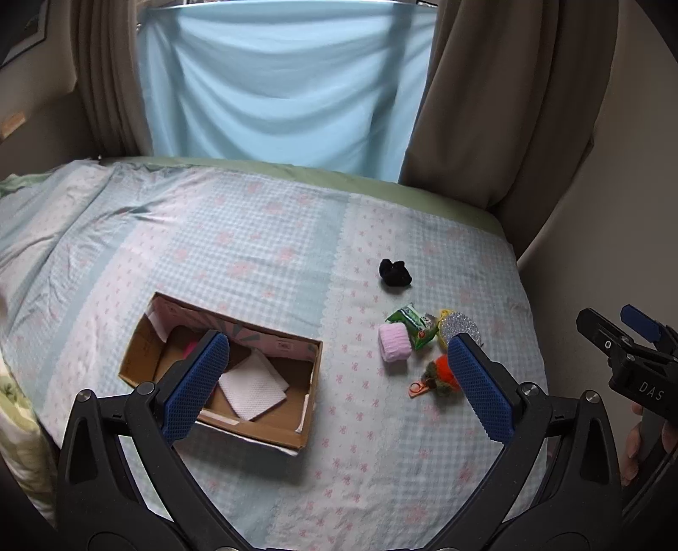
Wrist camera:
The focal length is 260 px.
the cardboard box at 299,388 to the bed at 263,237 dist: 36.7 centimeters
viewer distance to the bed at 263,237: 62.2 centimeters
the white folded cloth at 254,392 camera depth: 38.7 centimeters
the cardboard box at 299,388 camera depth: 41.2 centimeters
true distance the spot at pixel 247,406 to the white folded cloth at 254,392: 2.9 centimeters
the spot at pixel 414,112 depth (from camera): 83.3 centimeters
